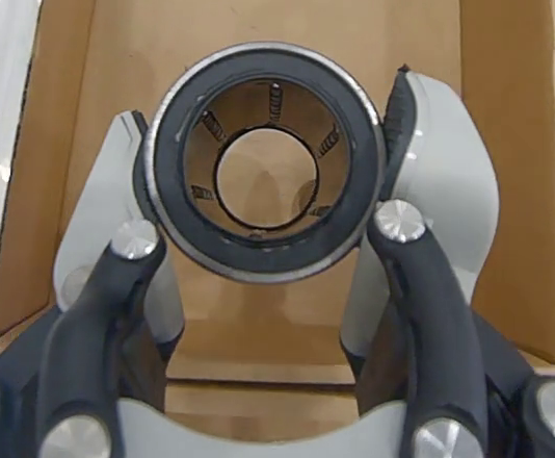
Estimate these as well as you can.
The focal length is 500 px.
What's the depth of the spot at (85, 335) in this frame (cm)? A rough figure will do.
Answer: It's 8 centimetres away.
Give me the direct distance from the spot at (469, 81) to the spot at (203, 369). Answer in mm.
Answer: Best guess: 195 millimetres.
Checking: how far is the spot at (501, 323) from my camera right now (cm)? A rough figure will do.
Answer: 24 centimetres, roughly.
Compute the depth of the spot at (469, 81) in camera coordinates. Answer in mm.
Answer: I'd say 258 millimetres.
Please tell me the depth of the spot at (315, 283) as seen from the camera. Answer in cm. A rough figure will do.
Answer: About 25 centimetres from the camera.
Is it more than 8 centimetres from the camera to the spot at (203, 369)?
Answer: Yep.
